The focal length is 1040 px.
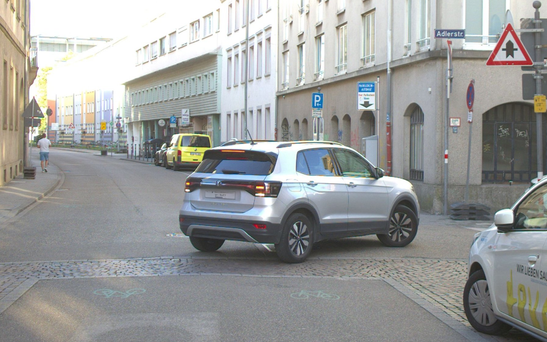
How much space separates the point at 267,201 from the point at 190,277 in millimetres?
1751

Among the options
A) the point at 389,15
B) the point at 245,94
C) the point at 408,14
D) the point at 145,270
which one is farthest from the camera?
the point at 245,94

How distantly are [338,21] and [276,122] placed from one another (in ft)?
43.7

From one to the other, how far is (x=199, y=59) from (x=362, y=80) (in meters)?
35.3

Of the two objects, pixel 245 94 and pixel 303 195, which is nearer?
pixel 303 195

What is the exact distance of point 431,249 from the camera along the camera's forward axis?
15.2m

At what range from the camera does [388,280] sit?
40.5 feet

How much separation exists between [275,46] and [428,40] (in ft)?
75.4

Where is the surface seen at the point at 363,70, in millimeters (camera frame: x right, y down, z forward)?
(2679, -2985, 31069)

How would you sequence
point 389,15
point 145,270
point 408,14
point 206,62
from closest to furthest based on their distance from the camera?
point 145,270 → point 408,14 → point 389,15 → point 206,62

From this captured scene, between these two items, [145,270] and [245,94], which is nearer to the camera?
[145,270]

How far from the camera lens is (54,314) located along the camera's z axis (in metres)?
9.55

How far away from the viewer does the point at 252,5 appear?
5380 cm

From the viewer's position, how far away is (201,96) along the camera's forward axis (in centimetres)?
6671

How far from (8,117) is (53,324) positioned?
946 inches

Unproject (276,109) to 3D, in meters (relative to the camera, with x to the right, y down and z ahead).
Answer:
(0.15, -2.80, 47.43)

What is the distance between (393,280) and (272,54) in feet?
119

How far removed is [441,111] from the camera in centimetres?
2373

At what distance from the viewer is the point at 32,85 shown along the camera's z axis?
43.6m

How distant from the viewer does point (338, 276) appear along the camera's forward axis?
1259 cm

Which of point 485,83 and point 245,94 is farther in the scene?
point 245,94

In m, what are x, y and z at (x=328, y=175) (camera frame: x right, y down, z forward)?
(0.74, 0.06, 14.03)

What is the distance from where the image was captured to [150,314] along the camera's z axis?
944 cm
